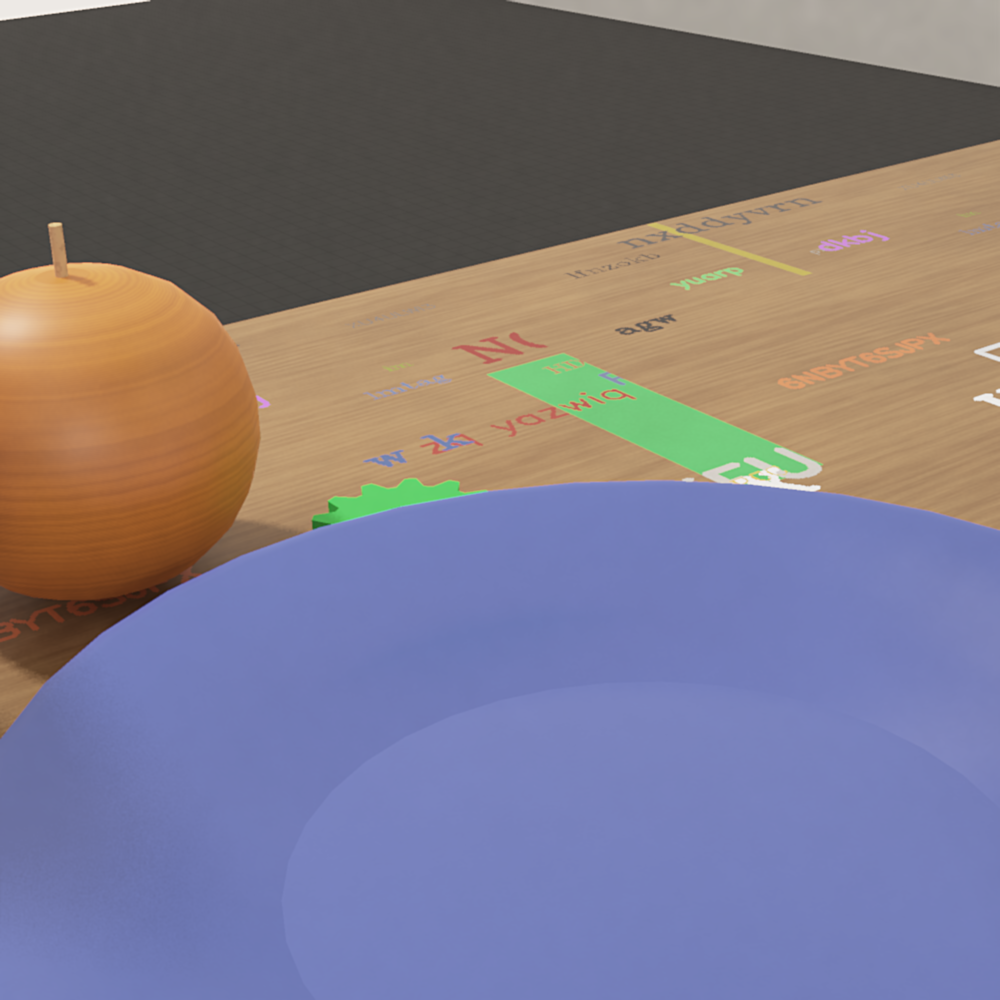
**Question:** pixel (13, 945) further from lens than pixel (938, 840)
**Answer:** no

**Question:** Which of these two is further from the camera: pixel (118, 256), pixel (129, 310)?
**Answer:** pixel (118, 256)

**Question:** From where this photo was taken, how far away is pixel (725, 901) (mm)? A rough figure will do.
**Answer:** 267

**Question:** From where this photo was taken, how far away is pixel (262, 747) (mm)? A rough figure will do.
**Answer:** 300

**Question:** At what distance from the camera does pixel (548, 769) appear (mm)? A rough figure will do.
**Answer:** 301

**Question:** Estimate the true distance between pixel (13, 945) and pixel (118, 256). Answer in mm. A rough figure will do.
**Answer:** 2600

